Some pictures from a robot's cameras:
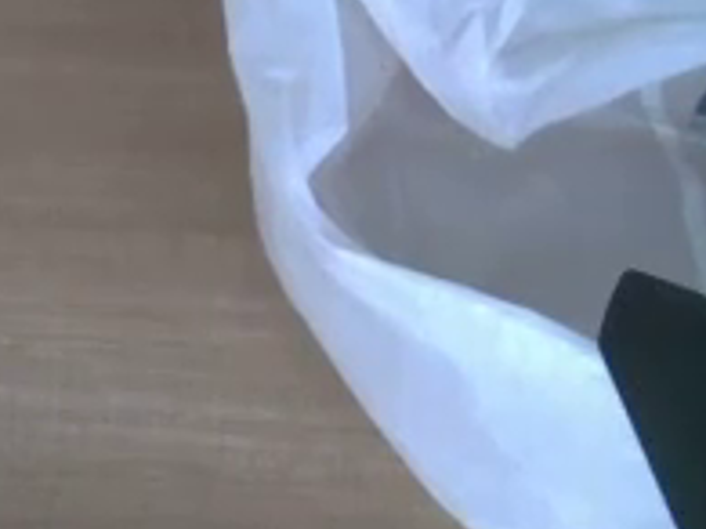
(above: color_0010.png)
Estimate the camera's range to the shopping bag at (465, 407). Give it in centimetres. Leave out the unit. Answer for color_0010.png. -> 34.4
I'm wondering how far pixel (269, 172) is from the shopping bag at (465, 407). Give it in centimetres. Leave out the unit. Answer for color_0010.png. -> 8.4
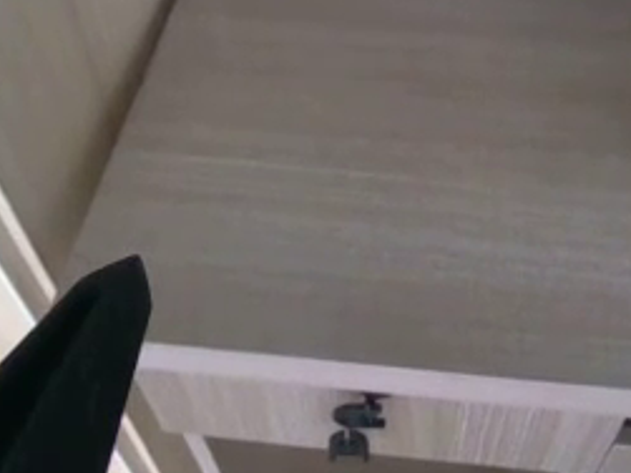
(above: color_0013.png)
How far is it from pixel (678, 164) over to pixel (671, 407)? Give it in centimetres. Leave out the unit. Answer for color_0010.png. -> 42.5
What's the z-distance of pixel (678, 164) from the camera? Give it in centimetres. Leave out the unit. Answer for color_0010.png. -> 53.4
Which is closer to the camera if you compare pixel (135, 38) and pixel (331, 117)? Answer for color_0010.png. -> pixel (331, 117)
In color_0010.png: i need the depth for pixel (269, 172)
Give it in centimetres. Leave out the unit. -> 33.3
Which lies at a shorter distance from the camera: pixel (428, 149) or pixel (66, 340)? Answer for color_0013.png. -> pixel (66, 340)
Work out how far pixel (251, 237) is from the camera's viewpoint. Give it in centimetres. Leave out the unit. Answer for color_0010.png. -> 46.8
